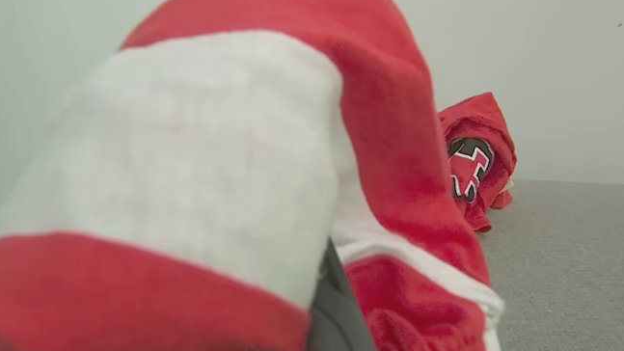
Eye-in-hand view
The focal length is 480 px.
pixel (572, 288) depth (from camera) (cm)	37.6
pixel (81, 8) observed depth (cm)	64.2
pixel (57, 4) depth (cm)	63.7
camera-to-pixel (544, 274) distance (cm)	39.4
